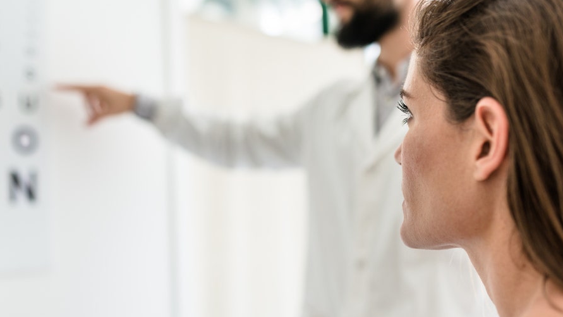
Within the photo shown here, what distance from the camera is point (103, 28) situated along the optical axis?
4.91ft

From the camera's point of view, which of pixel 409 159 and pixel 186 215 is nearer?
pixel 409 159

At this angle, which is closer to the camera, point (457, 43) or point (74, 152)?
point (457, 43)

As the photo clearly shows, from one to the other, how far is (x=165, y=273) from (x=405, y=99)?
0.89m

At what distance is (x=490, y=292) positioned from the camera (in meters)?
0.75

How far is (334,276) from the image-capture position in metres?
1.49

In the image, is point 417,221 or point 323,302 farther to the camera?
point 323,302

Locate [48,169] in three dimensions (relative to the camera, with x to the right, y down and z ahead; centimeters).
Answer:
(-43, 2, 135)

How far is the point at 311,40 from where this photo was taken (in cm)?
226

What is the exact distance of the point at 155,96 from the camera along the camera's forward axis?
1.56 metres

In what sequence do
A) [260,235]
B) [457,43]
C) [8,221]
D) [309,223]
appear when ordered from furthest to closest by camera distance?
[260,235]
[309,223]
[8,221]
[457,43]

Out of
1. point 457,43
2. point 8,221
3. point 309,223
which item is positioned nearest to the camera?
point 457,43

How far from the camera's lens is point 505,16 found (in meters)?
0.70

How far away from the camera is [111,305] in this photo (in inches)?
56.6

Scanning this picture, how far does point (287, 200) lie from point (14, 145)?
3.18 feet

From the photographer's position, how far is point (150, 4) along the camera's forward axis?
1600 mm

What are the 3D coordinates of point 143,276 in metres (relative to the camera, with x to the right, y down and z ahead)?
(-0.28, 0.24, 1.51)

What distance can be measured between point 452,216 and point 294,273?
1.41m

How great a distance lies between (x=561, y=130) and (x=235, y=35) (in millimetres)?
1442

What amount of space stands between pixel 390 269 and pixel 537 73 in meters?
0.78

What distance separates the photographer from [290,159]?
174 centimetres

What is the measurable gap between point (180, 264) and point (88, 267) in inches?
8.9

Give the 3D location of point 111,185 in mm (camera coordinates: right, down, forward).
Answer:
(-339, 54, 1476)
